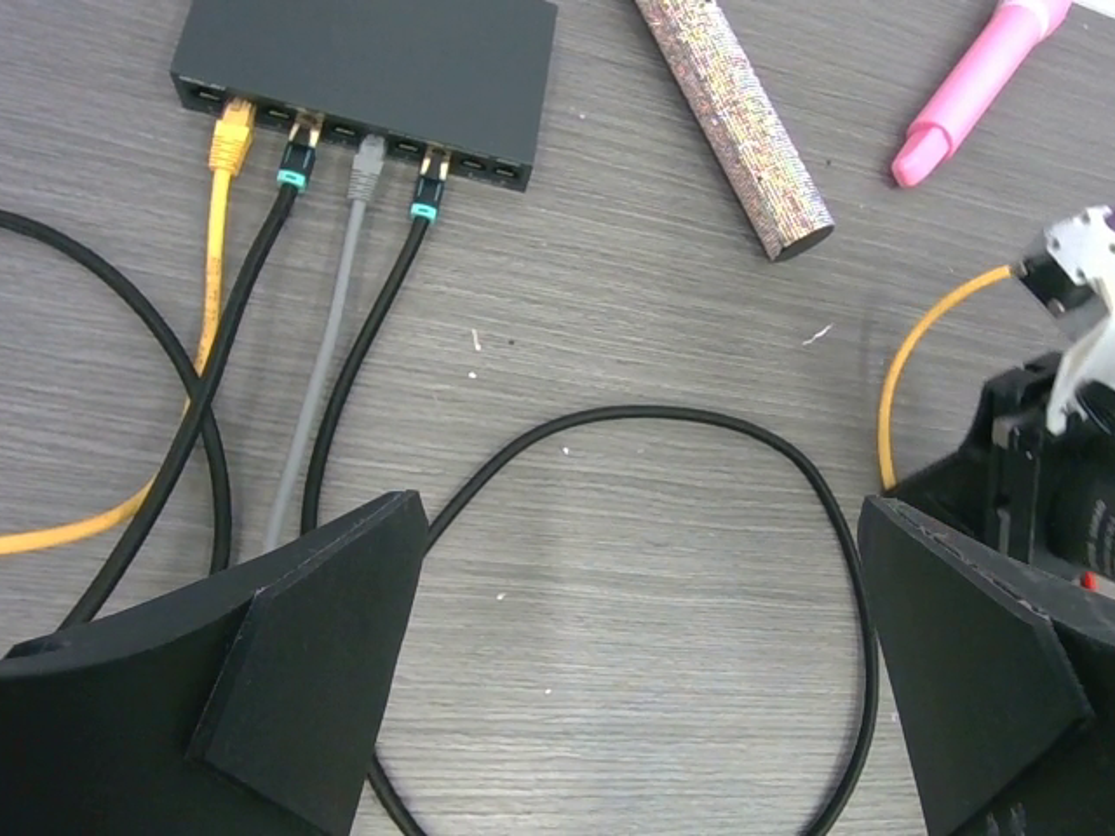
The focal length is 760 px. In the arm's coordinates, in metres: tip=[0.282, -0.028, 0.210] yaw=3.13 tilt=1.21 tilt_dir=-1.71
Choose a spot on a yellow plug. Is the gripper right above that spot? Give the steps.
Yellow plug: pixel (236, 126)
Spot straight below the gripper: (502, 598)
Offset right in the picture ~ -0.132 m
Offset up in the picture ~ 0.198 m
Picture right, in the arm's axes = (cos(yaw), sin(yaw)) = (cos(3.13), sin(3.13)) = (-1.000, 0.012)
Picture up, in the arm's axes = (-sin(yaw), cos(yaw)) = (-0.012, -1.000)
Move = offset right * picture right + offset up * picture up = -0.132 * (-1.000, 0.012) + 0.198 * (-0.012, -1.000) = (0.130, -0.200) m
Target = tip + move = (0.282, -0.028) + (0.130, -0.200) = (0.412, -0.228) m
Length of the move = sqrt(0.130**2 + (-0.200)**2) = 0.239 m
Lined up (within 0.02 m)? 0.239 >= 0.02, so no
